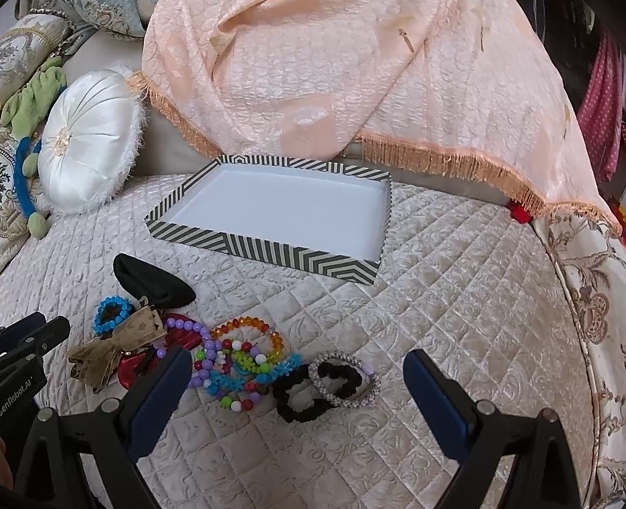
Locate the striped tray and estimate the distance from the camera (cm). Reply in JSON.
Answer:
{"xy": [264, 249], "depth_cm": 29.7}

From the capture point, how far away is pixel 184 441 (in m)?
0.158

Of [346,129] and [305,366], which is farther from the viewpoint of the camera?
[346,129]

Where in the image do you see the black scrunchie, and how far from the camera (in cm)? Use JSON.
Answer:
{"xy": [296, 401], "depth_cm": 19.5}

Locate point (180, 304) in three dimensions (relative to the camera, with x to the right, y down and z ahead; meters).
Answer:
(-0.137, 0.050, 0.247)

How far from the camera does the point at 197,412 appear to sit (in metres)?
0.180

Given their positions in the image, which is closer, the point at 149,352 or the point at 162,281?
the point at 149,352

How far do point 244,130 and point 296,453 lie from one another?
0.509 m

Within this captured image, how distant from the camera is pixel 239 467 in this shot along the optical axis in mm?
147

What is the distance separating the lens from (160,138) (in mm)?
524

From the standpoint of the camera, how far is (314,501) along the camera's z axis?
129mm

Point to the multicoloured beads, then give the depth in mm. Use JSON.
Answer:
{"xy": [238, 368], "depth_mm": 210}

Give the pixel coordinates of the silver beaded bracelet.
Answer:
[346, 379]

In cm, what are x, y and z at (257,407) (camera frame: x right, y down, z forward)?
(-4.5, 12.5, 18.8)

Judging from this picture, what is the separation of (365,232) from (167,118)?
50.9 centimetres

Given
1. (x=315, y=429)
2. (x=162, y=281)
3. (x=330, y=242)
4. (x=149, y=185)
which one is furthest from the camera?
(x=149, y=185)

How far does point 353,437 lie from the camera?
0.170 m

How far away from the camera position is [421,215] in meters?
0.396

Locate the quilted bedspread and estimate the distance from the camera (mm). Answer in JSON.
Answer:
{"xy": [458, 290], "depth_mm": 288}

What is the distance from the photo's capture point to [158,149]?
54.4cm

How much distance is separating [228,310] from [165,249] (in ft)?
0.516

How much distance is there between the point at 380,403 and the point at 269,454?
10.0 cm
